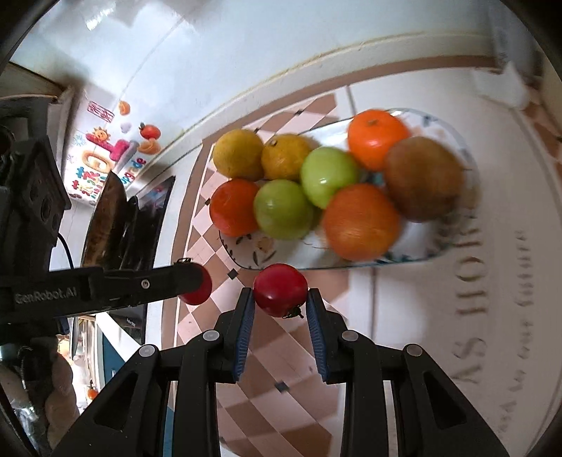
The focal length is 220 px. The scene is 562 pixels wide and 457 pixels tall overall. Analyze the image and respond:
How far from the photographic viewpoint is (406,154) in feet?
0.379

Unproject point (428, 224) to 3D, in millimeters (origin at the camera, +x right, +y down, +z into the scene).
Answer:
(118, -11, 142)

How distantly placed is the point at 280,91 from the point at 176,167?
0.324 metres

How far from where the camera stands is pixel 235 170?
21.8 centimetres

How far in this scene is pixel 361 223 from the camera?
122 mm

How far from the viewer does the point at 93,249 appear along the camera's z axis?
1.009 ft

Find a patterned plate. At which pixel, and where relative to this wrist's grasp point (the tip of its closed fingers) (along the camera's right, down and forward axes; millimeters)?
(425,239), offset (109, -36, 8)

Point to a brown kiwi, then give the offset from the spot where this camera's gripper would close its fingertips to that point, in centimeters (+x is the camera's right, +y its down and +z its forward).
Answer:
[423,177], offset (8.7, -7.4, -2.2)

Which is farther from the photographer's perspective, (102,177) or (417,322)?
(102,177)

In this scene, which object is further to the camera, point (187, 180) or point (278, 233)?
point (187, 180)

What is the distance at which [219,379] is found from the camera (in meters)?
0.063

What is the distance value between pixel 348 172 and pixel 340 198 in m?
0.032

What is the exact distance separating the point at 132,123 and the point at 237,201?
411 mm

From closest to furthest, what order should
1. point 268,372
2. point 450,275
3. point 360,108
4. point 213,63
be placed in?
point 450,275 < point 268,372 < point 360,108 < point 213,63

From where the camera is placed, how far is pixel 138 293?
0.096 m

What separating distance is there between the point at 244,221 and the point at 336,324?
0.153 m

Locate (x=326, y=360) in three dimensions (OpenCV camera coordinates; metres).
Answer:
(0.017, 0.044, 0.068)

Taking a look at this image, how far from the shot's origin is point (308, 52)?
24.0 cm

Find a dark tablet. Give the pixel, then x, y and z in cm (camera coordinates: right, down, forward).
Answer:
(153, 234), at (-28.4, -0.9, 43.0)

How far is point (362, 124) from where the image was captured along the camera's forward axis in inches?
6.08
